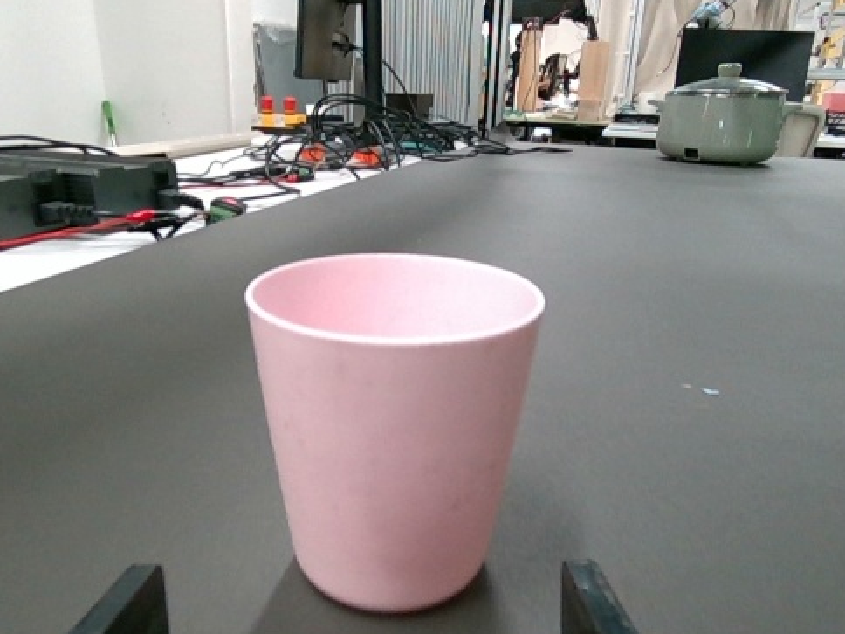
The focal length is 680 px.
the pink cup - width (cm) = 6.2
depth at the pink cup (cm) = 14.3
